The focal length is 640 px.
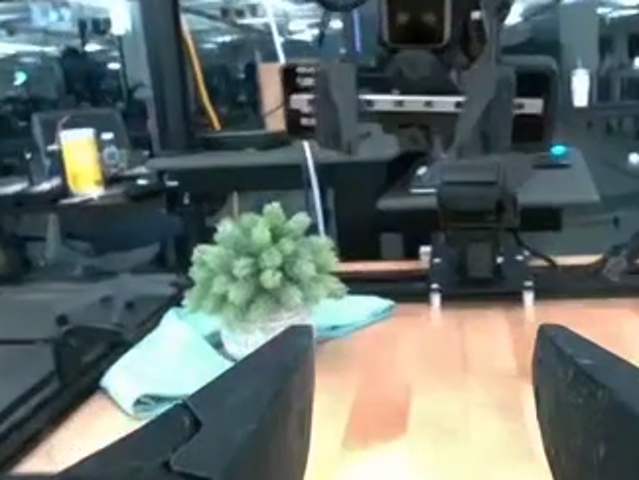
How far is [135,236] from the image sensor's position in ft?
11.127

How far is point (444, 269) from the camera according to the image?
781 millimetres

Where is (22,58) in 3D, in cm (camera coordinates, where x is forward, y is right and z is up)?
(379.4, -169.8, 104.4)

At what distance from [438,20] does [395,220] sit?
26.03 inches

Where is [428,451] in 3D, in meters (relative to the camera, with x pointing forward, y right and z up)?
(0.458, 0.080, -0.153)

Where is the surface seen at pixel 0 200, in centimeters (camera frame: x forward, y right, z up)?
(213.0, -102.0, 12.7)

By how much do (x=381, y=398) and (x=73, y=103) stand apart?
3.671m

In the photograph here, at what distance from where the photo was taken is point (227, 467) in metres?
0.062

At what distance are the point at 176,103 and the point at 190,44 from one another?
12.9 cm

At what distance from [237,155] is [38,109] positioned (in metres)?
3.063

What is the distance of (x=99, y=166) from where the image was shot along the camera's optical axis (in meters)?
2.236

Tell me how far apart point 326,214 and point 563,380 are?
1034mm

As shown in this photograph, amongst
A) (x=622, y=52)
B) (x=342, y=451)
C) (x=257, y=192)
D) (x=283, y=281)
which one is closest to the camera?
(x=342, y=451)

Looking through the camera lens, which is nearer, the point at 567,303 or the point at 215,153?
the point at 567,303

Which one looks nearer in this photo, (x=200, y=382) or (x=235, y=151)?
(x=200, y=382)

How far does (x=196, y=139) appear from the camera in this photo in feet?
4.079

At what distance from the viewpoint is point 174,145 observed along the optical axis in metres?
1.242

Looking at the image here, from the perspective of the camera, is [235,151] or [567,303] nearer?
[567,303]

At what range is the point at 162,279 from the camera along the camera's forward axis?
3.486m

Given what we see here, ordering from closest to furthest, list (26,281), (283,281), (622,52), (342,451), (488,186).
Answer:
(342,451)
(283,281)
(488,186)
(622,52)
(26,281)

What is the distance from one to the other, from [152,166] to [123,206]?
0.916 m

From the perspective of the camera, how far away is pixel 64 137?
7.225 ft

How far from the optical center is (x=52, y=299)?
3689 mm
